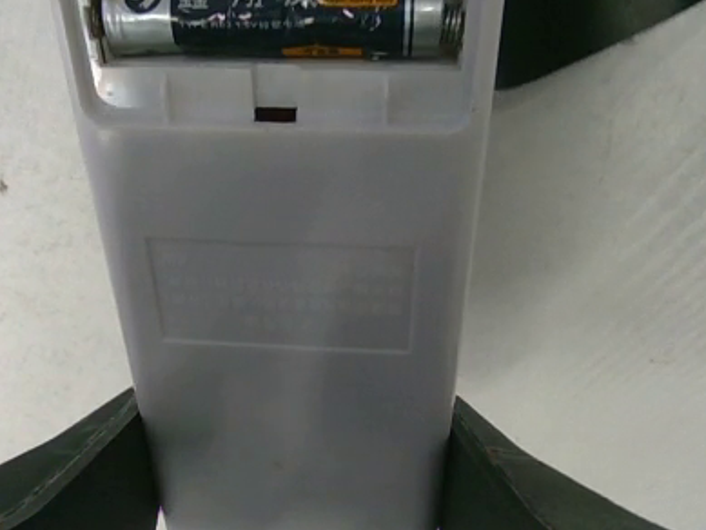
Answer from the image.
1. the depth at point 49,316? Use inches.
7.7 inches
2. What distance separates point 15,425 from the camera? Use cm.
22.8 centimetres
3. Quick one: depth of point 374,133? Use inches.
3.5 inches
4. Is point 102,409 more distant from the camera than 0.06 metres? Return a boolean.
true
